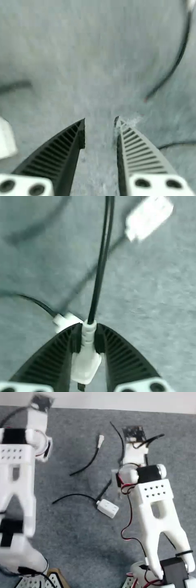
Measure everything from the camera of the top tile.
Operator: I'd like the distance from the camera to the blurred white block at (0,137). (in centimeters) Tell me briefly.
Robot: From the viewpoint of this photo, the blurred white block at (0,137) is 23.9 cm away.
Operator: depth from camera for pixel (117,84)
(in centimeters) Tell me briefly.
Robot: Pixel (117,84) is at a depth of 24.0 cm.
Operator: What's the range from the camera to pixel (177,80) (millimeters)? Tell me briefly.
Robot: Pixel (177,80) is at a depth of 231 mm.
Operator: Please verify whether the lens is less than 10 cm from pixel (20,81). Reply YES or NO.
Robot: NO
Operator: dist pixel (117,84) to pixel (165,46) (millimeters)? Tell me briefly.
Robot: The actual distance between pixel (117,84) and pixel (165,46) is close to 74 mm.
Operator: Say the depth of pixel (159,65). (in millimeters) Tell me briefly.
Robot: The camera is separated from pixel (159,65) by 232 mm.
